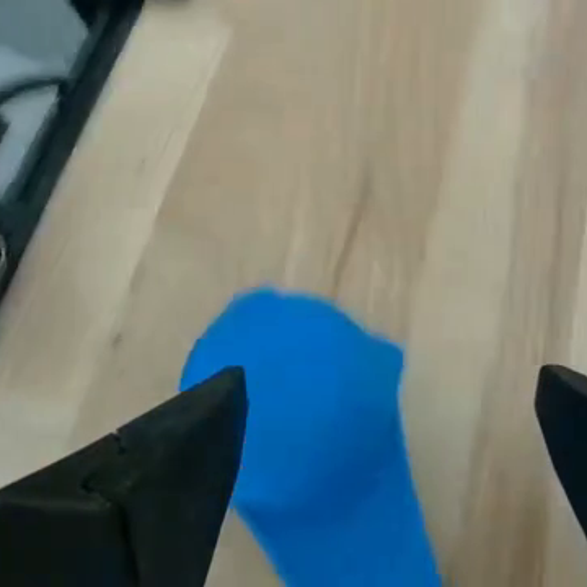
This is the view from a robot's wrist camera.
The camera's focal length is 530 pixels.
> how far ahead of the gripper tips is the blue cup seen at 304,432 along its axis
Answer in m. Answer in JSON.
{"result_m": 0.016}
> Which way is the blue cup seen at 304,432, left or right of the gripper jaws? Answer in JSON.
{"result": "left"}
